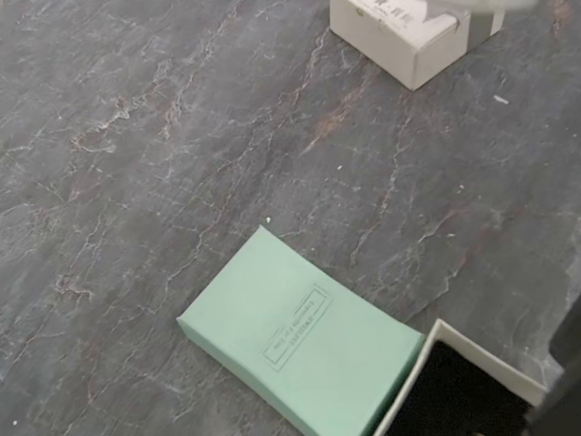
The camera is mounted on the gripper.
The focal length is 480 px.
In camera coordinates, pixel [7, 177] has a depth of 11.0 in.
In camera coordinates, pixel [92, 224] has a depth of 10.0 in.
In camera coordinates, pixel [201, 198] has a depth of 10.1 in.
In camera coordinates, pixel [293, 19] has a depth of 13.0 in.
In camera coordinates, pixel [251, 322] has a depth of 7.2 in.
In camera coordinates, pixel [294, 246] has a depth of 9.2 in.
